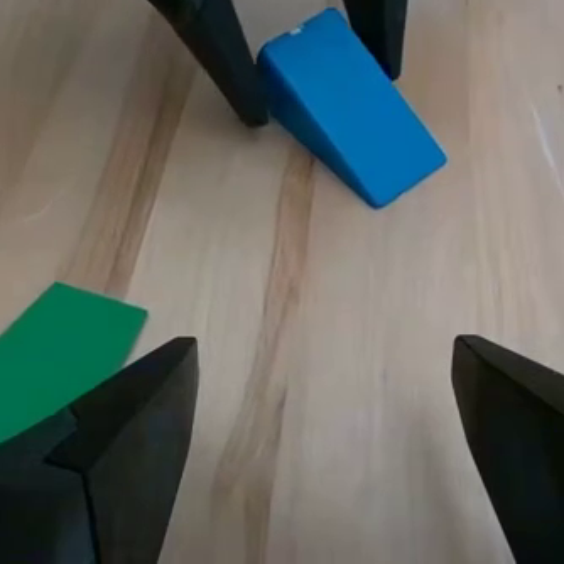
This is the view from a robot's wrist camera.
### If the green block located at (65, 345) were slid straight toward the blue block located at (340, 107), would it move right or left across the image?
Right

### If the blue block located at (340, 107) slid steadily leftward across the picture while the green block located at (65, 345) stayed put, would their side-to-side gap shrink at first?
Yes

